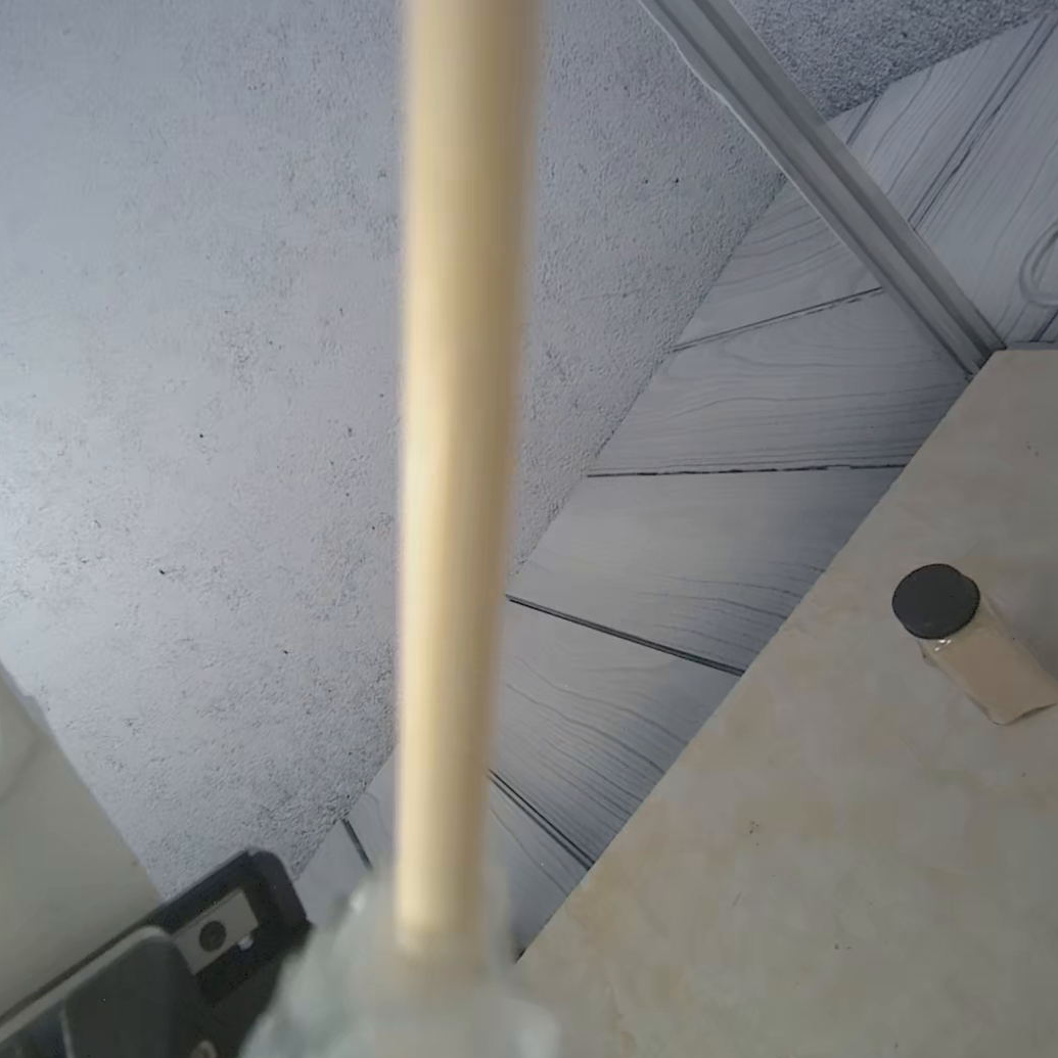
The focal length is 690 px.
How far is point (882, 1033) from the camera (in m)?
0.398
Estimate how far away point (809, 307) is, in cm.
60.1
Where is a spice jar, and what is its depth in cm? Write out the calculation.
Position in the image: (941, 607)
Edge pixels: (910, 573), (1028, 712)
Size in the image = √((1028 - 910)² + (712 - 573)²) = 182 px
Actual size ≈ 10.5 cm
Depth = focal length × actual size / size in the image = 690 × 10.5 / 182 = 39.8 cm
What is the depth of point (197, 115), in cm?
49.5
